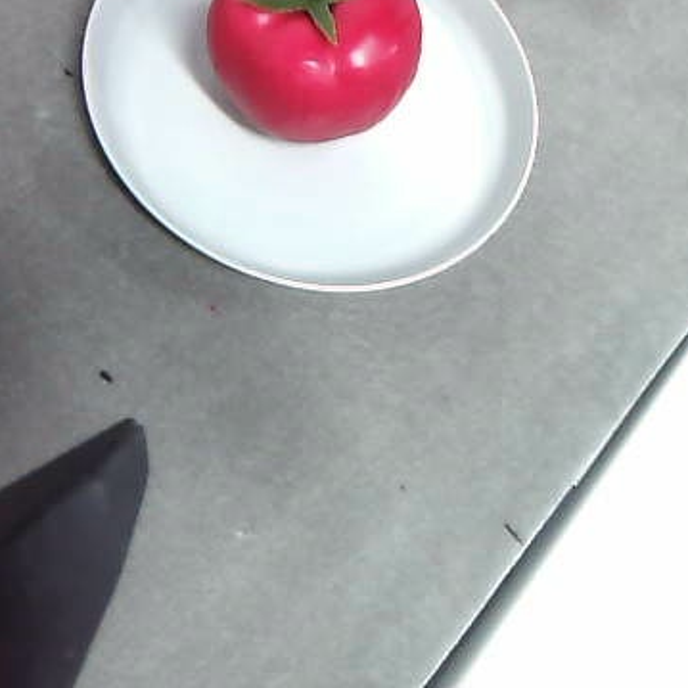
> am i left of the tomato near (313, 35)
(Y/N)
N
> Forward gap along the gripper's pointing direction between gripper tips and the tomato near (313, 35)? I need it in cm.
Approx. 21.2 centimeters
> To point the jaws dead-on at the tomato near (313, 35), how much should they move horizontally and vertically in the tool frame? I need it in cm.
Left: 5.2 centimeters; up: 2.7 centimeters
